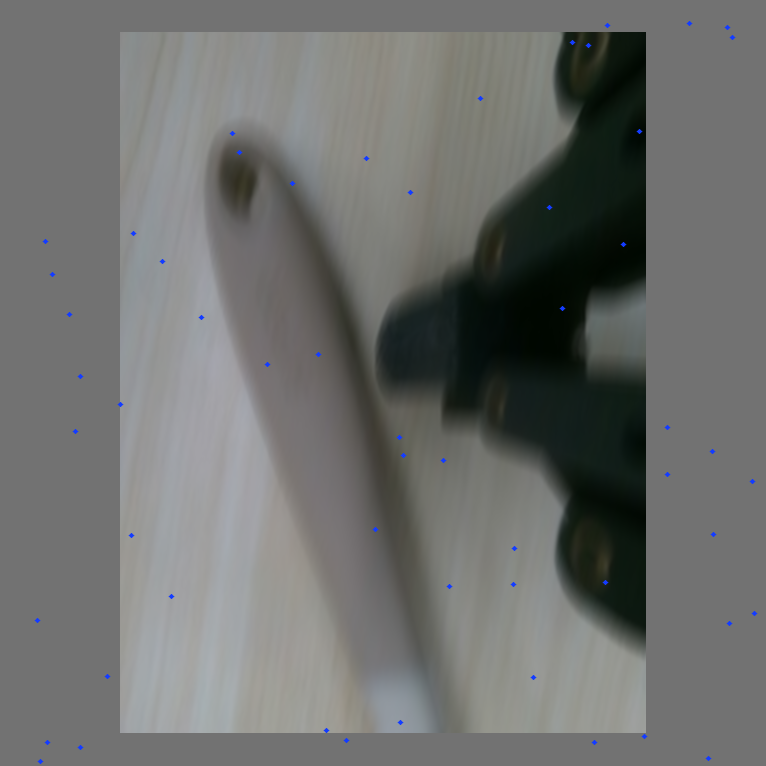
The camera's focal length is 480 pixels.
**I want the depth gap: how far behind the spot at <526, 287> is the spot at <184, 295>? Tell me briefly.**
4.9 cm farther.

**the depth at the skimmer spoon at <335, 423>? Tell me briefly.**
Depth: 10.8 cm.

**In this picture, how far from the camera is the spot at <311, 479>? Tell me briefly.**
Looks like 10.8 cm.

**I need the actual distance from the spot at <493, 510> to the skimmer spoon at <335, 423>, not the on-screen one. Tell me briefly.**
roughly 5.1 cm

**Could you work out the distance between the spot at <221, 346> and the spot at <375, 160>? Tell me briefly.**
The distance is about 6.0 cm.

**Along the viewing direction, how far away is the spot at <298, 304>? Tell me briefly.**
About 10.6 cm from the camera.

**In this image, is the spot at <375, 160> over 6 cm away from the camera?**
yep

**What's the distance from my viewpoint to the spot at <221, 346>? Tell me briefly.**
Estimated at 11.9 cm.

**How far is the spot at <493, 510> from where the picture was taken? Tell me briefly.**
About 12.7 cm.

